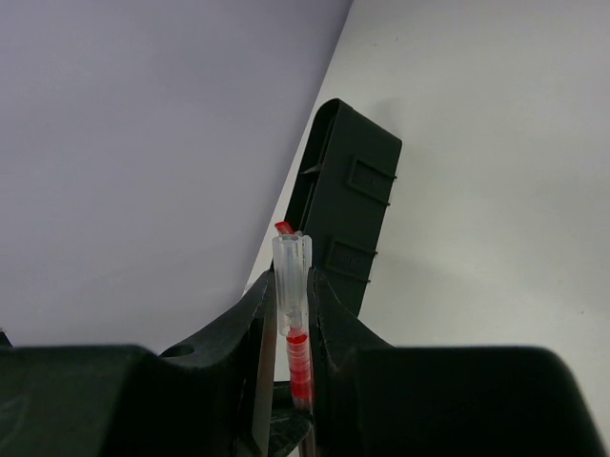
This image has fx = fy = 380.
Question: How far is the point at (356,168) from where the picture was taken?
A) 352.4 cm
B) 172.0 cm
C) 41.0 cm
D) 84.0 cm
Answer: C

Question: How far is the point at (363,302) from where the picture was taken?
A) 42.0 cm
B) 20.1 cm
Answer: A

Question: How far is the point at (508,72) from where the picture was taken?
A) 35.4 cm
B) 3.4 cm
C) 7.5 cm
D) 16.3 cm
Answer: A

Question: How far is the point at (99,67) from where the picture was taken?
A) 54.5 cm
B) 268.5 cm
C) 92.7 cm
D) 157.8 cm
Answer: A

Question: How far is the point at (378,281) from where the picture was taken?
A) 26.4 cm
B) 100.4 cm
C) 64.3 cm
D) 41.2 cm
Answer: D

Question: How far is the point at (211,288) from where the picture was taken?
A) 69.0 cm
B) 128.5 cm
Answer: A

